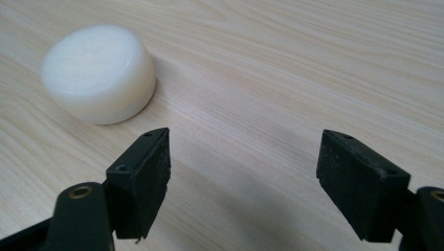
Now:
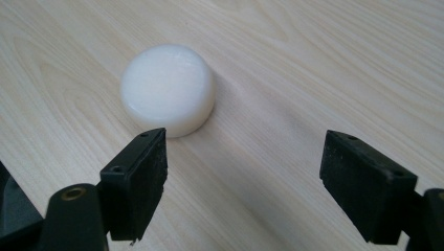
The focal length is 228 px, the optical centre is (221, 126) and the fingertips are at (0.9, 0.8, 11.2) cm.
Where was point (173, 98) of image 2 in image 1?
[101, 71]
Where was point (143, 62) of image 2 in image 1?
[67, 43]
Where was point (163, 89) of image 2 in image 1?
[89, 64]
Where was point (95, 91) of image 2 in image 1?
[24, 96]
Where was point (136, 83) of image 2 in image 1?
[58, 63]
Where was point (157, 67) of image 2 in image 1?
[82, 45]
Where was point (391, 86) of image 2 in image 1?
[334, 40]
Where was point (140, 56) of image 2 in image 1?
[64, 39]
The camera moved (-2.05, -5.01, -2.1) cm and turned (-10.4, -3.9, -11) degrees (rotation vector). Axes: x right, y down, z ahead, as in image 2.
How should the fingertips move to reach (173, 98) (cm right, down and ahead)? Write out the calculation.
Match in image 1: (101, 71)
Lens distortion: small
Without the rotation = (101, 71) rotated by (10.4, 3.9, 11) degrees = (129, 6)
Disparity in y = 6 - 98 = -92 px
Pixels from centre = 6 - 126 = -120 px
Depth = (focal length · move down - pixels from centre · move ahead) / disparity = (228 · (-5.01) - (-120) · (-2.1)) / (-92) = (-1142.28 - 252) / (-92) = -1394.28 / (-92) = 15.2 cm
Right of the camera = (x - centre x) · depth / focal length = (173 - 221) · 15.2 / 228 = -3.2 cm
Down from the camera = (y - centre y) · depth / focal length = (98 - 126) · 15.2 / 228 = -1.9 cm
From the fingertips = (right, down, depth) - fingertips = (-3.2, -1.9, 15.2) - (0.9, 0.8, 11.2) = (-4.1, -2.7, 4.0) cm
Is that point where the fingertips would close? no
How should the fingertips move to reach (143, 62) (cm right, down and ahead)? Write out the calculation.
Match in image 1: (67, 43)
Lens distortion: small
Without the rotation = (67, 43) rotated by (10.4, 3.9, 11) degrees = (98, -32)
Disparity in y = -32 - 62 = -94 px
Pixels from centre = -32 - 126 = -158 px
Depth = (focal length · move down - pixels from centre · move ahead) / disparity = (228 · (-5.01) - (-158) · (-2.1)) / (-94) = (-1142.28 - 331.8) / (-94) = -1474.08 / (-94) = 15.7 cm
Right of the camera = (x - centre x) · depth / focal length = (143 - 221) · 15.7 / 228 = -5.4 cm
Down from the camera = (y - centre y) · depth / focal length = (62 - 126) · 15.7 / 228 = -4.4 cm
From the fingertips = (right, down, depth) - fingertips = (-5.4, -4.4, 15.7) - (0.9, 0.8, 11.2) = (-6.3, -5.2, 4.5) cm
Is that point where the fingertips would close? no
